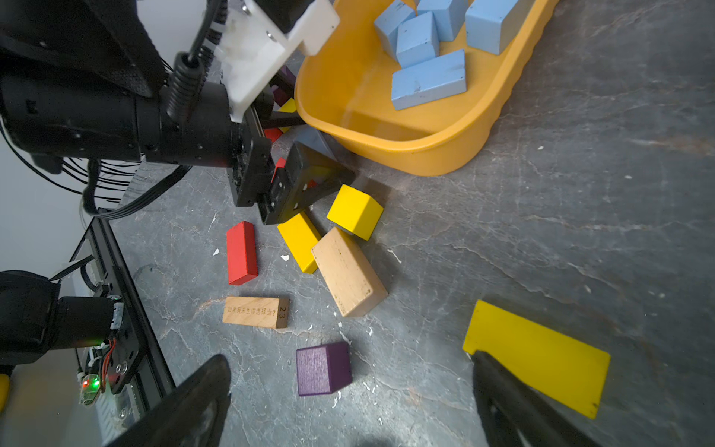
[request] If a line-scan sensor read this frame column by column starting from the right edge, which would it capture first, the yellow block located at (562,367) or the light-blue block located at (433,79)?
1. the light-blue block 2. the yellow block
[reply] 2
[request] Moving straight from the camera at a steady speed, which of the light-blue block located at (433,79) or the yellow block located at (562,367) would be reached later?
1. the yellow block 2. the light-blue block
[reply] 2
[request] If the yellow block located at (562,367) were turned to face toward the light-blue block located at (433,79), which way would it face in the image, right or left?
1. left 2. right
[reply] 1
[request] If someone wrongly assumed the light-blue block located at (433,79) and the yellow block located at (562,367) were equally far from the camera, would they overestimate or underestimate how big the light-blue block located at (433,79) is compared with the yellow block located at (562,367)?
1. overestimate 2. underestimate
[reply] 2
